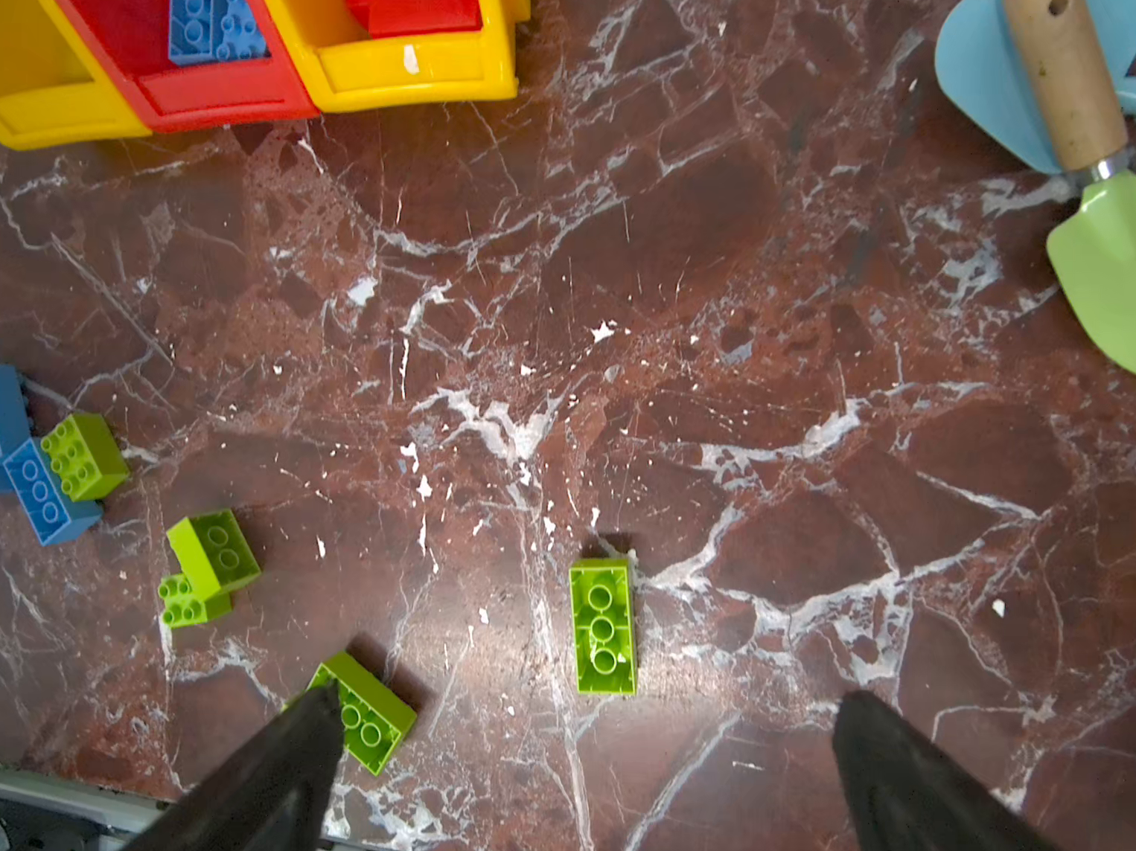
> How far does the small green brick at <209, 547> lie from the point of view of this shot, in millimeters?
Its depth is about 321mm.
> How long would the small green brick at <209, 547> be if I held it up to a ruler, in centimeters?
It's 5cm long.
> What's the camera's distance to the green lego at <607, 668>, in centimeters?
It's 27cm away.
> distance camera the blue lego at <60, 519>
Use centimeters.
Maybe 35cm.
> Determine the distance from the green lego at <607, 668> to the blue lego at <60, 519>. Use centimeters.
~39cm
